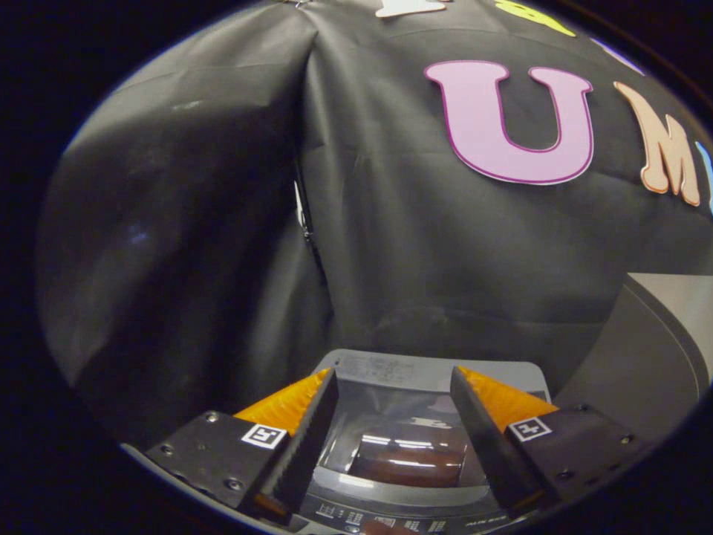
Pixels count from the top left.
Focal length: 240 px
### what depth is the booth wall at (434, 260) at
29.9 centimetres

### What depth would a depth sensor at the camera report for the point at (532, 233)?
23.0 centimetres

### Is it the point at (398, 334) or the point at (486, 217) that's farther from the camera?
the point at (398, 334)

### How distant is the point at (365, 222) from the booth wall at (434, 260)?
10.5 centimetres

### What's the distance from my viewpoint to the point at (365, 222)?
30.7 centimetres

### Between the point at (322, 193) and the point at (311, 354), which is nearer the lens?
the point at (322, 193)

### Range to the point at (562, 177)?
18.0 centimetres

